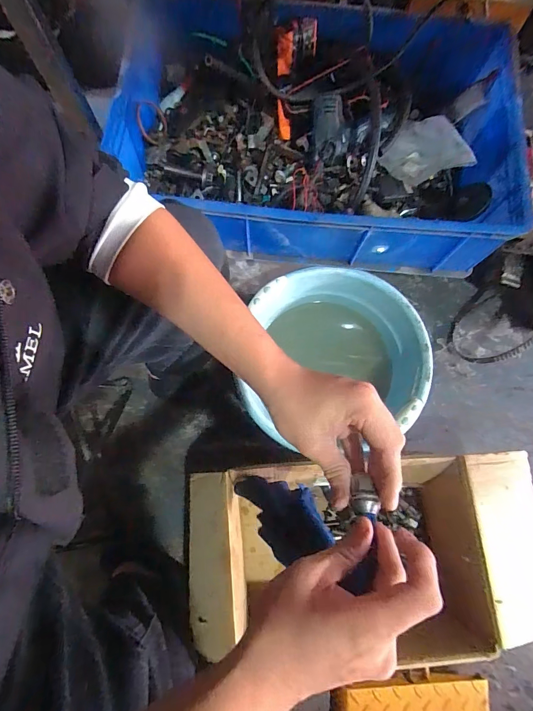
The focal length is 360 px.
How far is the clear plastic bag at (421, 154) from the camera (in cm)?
60.5
